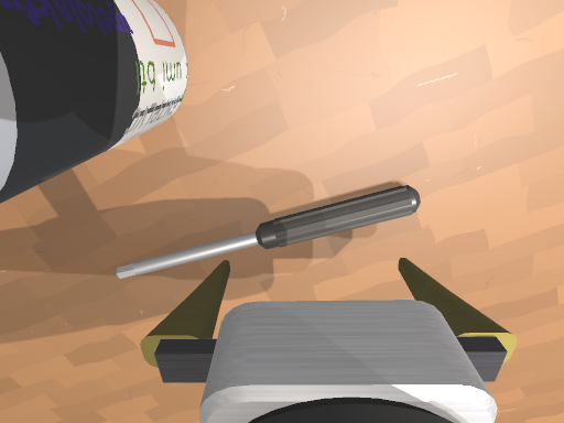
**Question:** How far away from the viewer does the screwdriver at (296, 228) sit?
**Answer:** The camera sees the screwdriver at (296, 228) at a depth of 14.1 cm.

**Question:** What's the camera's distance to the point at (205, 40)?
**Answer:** From the viewpoint of this photo, the point at (205, 40) is 12.0 cm away.

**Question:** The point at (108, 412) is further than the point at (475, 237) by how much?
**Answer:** From the camera, the point at (108, 412) is more distant than the point at (475, 237) by 6.5 cm.

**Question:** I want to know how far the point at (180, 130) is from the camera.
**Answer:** From the lens, the point at (180, 130) is about 13.5 cm away.

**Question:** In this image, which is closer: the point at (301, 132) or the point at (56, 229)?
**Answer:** Measured from the camera, the closer of the point at (301, 132) and the point at (56, 229) is the point at (301, 132).

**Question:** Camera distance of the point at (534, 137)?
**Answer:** From where the picture was taken, the point at (534, 137) is about 13.7 cm away.

